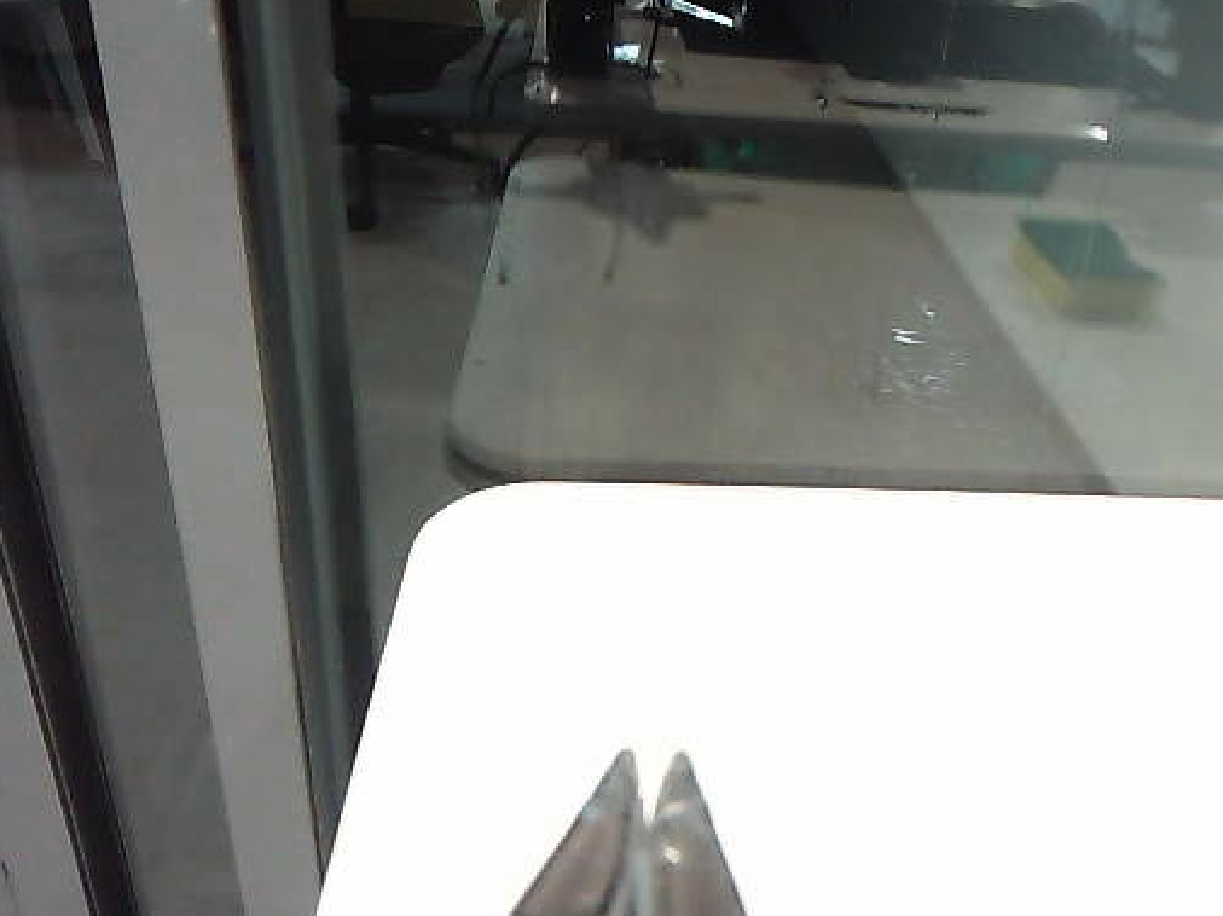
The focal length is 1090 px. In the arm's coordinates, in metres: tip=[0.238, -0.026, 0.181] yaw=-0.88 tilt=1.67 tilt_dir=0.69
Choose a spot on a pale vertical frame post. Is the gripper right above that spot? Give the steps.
Pale vertical frame post: at (194, 327)
Where the gripper would land: below the picture
Error right in the picture: about -0.177 m
Error up in the picture: about 0.271 m
Picture right, in the arm's axes = (cos(yaw), sin(yaw)) = (cos(-0.88), sin(-0.88)) = (0.637, -0.771)
Picture up, in the arm's axes = (-sin(yaw), cos(yaw)) = (0.771, 0.637)
Move = error right * picture right + error up * picture up = -0.177 * (0.637, -0.771) + 0.271 * (0.771, 0.637) = (0.096, 0.309) m
Target = tip + move = (0.238, -0.026) + (0.096, 0.309) = (0.334, 0.283) m
Distance to move = sqrt(0.096^2 + 0.309^2) = 0.324 m
Lined up (within 0.02 m)? 0.324 >= 0.02, so no
